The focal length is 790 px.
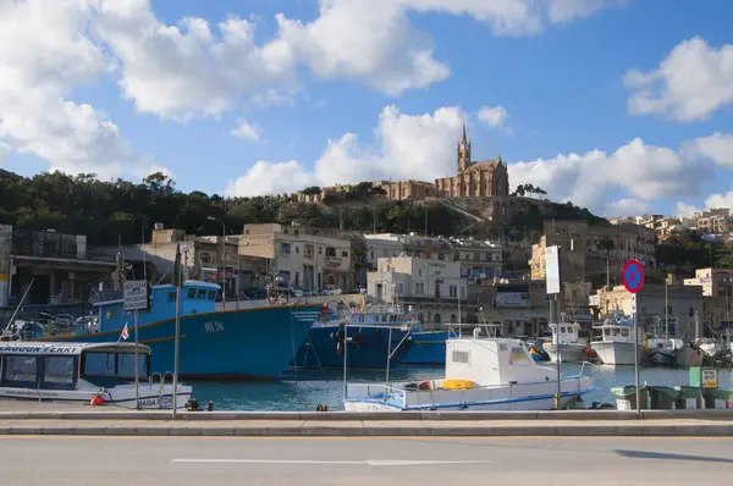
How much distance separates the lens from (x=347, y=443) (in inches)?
466

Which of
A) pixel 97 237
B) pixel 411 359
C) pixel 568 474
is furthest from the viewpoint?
pixel 97 237

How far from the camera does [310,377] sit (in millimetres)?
43812

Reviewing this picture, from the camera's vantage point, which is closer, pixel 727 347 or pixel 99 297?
pixel 99 297

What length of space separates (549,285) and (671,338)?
59.9 metres

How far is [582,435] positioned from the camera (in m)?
12.7

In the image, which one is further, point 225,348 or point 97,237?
point 97,237

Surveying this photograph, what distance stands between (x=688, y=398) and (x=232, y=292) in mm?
53737

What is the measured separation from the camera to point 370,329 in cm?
4988

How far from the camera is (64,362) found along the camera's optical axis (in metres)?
21.2

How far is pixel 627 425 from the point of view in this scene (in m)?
13.0

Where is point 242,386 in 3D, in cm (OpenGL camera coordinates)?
(-562, -650, -3569)

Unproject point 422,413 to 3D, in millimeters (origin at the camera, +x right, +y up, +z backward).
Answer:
(984, -3018, -13953)

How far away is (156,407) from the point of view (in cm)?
2123

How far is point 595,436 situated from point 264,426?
17.6 feet

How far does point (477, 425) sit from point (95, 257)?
64.0 metres

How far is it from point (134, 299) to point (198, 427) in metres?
5.18

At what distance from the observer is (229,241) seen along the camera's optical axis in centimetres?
7581

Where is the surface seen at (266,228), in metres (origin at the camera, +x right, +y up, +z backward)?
(-9.79, 1.38, -77.44)

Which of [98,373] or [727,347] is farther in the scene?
[727,347]

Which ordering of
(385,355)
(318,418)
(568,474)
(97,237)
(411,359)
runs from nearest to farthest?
(568,474)
(318,418)
(385,355)
(411,359)
(97,237)

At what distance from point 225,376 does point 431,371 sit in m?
19.8

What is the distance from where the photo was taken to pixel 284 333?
1468 inches
